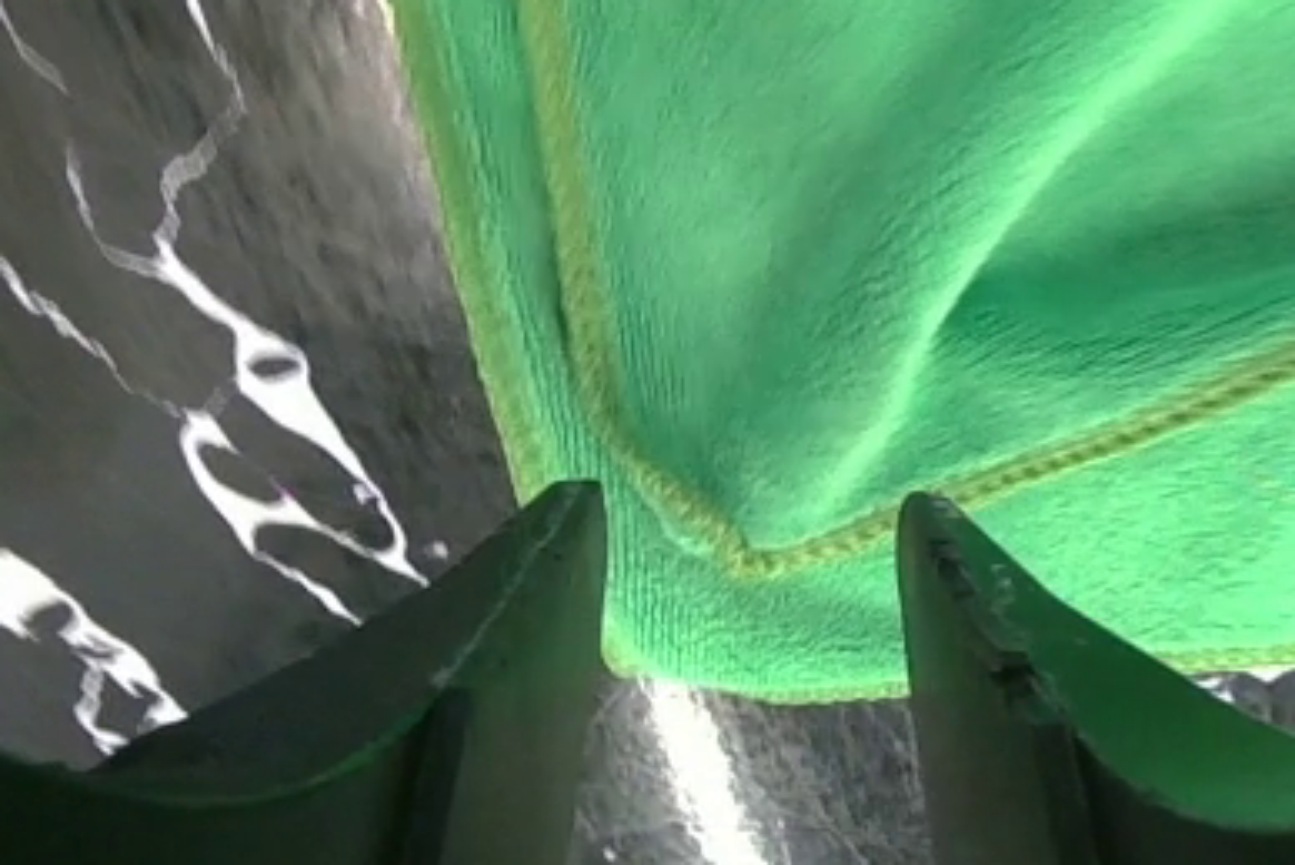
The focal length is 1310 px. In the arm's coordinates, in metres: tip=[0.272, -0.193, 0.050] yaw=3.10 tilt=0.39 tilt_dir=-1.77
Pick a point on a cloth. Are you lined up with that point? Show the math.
Cloth: pixel (1143, 51)
Going straight down, the gripper lands at: (738, 412)
Error right in the image: about 0.048 m
Error up in the image: about 0.049 m
Image right, in the arm's axes = (cos(yaw), sin(yaw)) = (cos(3.10), sin(3.10)) = (-0.999, 0.042)
Image up, in the arm's axes = (-sin(yaw), cos(yaw)) = (-0.042, -0.999)
Move = error right * image right + error up * image up = 0.048 * (-0.999, 0.042) + 0.049 * (-0.042, -0.999) = (-0.050, -0.047) m
Goal = tip + move = (0.272, -0.193) + (-0.050, -0.047) = (0.222, -0.240) m
Distance to move = sqrt((-0.050)^2 + (-0.047)^2) = 0.069 m
Lined up (within 0.02 m)? 0.069 >= 0.02, so no
